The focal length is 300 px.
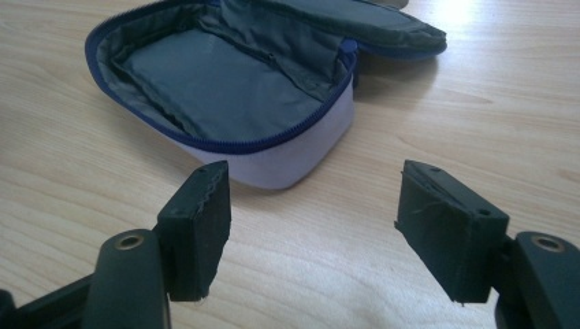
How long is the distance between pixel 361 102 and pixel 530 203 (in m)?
0.120

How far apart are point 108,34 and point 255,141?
0.619 feet

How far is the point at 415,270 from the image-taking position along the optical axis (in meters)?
0.149

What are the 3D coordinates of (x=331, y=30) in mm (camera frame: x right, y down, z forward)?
(30, -95, 211)

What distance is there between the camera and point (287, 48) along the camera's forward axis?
0.797 feet

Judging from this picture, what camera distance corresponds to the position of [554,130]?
0.189 meters

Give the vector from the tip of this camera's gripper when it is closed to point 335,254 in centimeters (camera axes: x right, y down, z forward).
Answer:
(1.6, 4.1, 4.6)

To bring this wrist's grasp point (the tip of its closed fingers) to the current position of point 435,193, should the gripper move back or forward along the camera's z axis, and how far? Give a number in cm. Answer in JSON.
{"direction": "back", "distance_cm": 3.4}

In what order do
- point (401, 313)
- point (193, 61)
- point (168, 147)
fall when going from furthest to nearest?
point (193, 61)
point (168, 147)
point (401, 313)

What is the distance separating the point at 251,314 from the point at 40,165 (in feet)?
0.646

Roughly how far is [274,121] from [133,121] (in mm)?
118

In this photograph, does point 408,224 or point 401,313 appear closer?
point 408,224

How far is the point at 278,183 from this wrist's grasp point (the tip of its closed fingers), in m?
0.066

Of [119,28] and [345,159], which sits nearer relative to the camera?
[345,159]

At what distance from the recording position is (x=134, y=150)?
0.718 ft

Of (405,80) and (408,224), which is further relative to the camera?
(405,80)

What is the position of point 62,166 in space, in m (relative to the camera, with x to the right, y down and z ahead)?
(-0.167, 0.002, 0.217)

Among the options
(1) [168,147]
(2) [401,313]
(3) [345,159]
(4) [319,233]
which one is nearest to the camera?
(2) [401,313]

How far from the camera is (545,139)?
0.186 metres

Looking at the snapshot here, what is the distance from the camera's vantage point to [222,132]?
20.6cm

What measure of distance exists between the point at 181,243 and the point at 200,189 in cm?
1.7

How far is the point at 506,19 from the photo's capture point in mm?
264

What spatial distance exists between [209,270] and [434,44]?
8.31 inches

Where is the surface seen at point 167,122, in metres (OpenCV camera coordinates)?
(-0.087, -0.030, 0.212)

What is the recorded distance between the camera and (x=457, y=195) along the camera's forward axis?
0.074 m

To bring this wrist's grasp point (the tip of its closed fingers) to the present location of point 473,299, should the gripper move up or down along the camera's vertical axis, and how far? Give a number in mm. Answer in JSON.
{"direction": "down", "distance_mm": 26}

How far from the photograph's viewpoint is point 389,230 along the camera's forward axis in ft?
0.533
